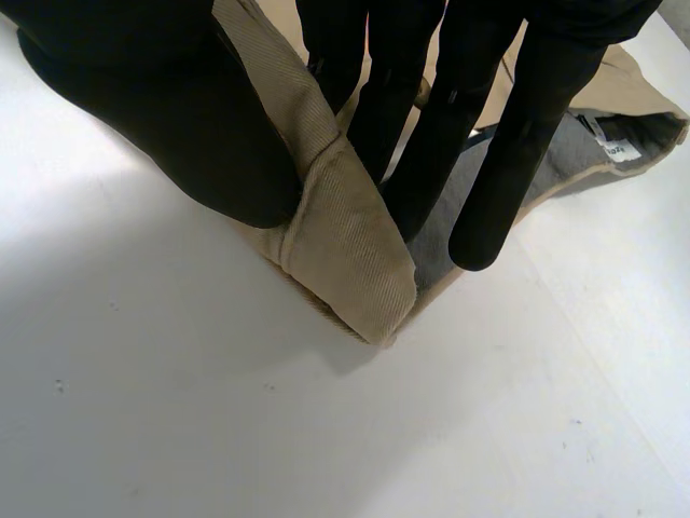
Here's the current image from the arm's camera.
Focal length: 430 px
(1) The spot at pixel 591,351 or the spot at pixel 70,486: which one is farther away from the camera?
Solution: The spot at pixel 591,351.
(2) Of the two, the spot at pixel 134,286 and the spot at pixel 667,169, which one is farther back?
Solution: The spot at pixel 667,169.
(3) What's the camera's distance to the spot at pixel 676,179?
Solution: 32.0 centimetres.
